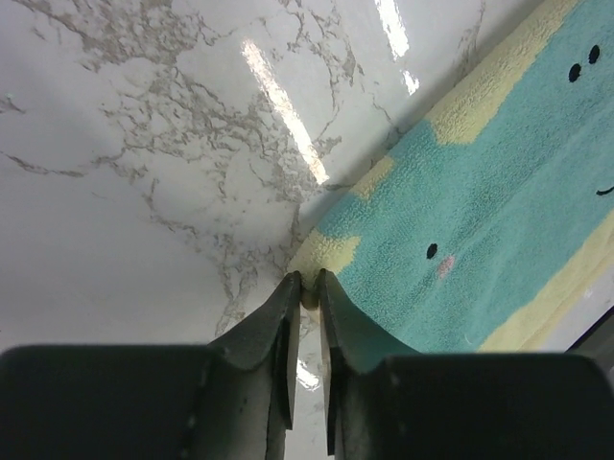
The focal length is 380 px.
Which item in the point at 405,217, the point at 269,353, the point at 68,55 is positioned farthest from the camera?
the point at 405,217

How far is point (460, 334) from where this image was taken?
0.771 feet

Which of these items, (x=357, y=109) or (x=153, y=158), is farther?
(x=357, y=109)

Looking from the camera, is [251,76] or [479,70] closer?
[251,76]

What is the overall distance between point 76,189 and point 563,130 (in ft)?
0.734

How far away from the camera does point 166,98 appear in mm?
112

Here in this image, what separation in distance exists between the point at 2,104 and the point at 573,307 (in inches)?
15.19

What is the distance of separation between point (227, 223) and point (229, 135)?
3.2cm

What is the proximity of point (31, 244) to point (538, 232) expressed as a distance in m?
0.252

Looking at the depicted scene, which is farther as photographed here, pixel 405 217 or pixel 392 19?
pixel 405 217

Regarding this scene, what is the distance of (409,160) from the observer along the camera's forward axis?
15.1cm

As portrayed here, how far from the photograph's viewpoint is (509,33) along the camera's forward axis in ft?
0.536

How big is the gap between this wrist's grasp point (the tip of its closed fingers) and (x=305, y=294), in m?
0.009

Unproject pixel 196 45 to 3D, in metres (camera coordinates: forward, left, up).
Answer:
(0.110, 0.034, 0.055)

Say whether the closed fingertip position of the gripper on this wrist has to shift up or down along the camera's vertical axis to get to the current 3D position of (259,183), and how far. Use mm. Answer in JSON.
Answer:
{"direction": "up", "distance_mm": 36}

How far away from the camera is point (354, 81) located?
0.139m

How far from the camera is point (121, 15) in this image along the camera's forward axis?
0.099 meters

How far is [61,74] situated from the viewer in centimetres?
9.8

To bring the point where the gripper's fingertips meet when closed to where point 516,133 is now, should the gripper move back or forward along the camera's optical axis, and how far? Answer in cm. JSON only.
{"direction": "forward", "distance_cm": 3.0}

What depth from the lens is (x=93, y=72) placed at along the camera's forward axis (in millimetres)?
101

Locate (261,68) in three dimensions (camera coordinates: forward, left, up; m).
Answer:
(0.121, 0.017, 0.053)

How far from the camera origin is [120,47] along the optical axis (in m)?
0.102

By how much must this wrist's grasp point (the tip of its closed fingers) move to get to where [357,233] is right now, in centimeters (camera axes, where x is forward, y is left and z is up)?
(0.5, -2.0, 1.8)

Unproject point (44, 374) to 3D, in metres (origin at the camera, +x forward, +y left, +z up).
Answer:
(0.032, 0.023, -0.012)

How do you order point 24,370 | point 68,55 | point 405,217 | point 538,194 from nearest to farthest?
point 24,370 → point 68,55 → point 405,217 → point 538,194

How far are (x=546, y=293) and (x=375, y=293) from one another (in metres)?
0.170

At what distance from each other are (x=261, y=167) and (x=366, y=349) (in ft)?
0.268
